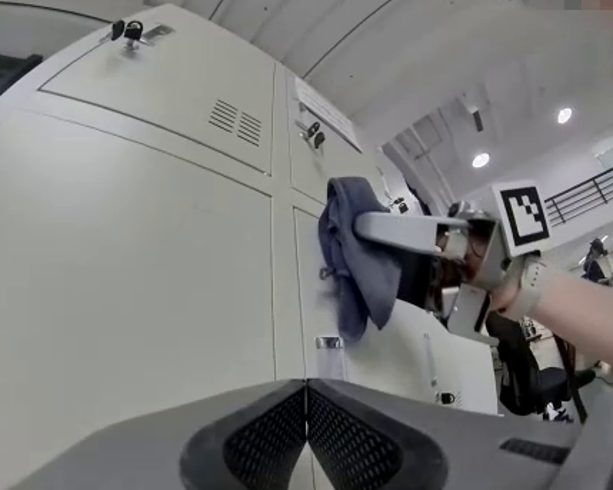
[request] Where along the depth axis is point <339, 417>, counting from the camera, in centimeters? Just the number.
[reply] 6.9
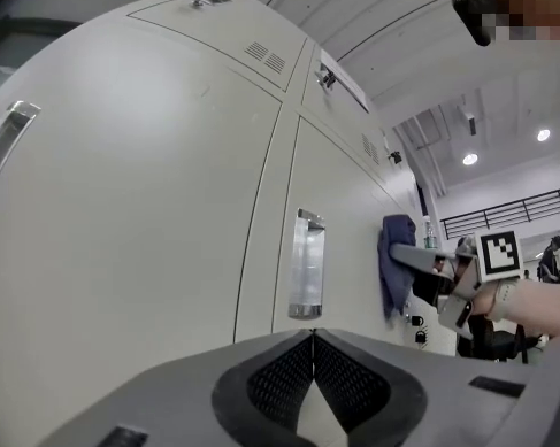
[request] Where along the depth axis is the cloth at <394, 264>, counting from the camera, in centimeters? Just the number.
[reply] 23.1
